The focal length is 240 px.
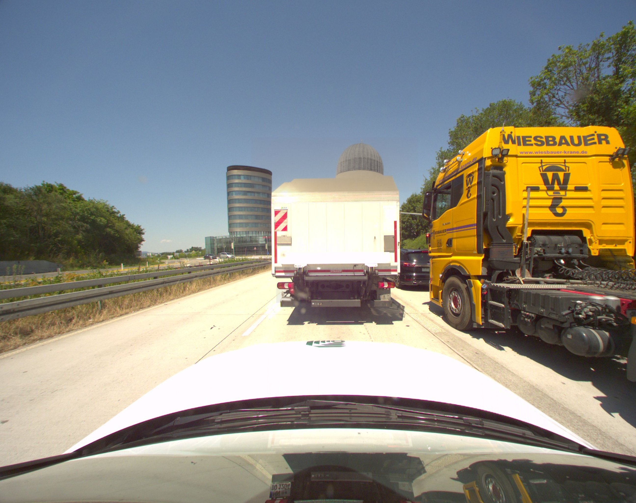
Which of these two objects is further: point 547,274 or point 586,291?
point 547,274

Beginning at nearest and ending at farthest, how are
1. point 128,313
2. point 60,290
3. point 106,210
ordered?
point 60,290
point 128,313
point 106,210

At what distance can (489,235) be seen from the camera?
389 centimetres

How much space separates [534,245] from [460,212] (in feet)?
4.04

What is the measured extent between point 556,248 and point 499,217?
100cm

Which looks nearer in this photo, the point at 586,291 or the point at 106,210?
the point at 586,291

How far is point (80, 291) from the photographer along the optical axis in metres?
6.35

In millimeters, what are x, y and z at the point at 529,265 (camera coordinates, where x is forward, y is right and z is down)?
(3975, 3451, 261)

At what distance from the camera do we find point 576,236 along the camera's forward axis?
4.00 m

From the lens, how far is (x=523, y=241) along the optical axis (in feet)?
13.1

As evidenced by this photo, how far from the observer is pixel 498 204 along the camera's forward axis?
13.1 ft

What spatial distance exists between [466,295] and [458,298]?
0.86 feet

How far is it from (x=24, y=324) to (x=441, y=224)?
8.81 meters

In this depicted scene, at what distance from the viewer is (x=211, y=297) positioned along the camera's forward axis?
8.28 meters

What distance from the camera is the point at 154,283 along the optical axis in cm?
783

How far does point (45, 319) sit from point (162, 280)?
315 centimetres

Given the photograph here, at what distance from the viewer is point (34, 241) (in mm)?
22422

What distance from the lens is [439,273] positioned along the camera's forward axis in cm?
541

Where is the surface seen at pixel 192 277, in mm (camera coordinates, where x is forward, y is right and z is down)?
(9997, -5473, 1136)

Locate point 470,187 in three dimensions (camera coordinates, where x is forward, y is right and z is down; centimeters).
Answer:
(425, 265, -111)

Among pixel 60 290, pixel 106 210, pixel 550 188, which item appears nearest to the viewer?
pixel 550 188

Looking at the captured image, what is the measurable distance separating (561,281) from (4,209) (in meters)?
36.5

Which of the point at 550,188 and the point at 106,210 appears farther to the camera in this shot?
the point at 106,210
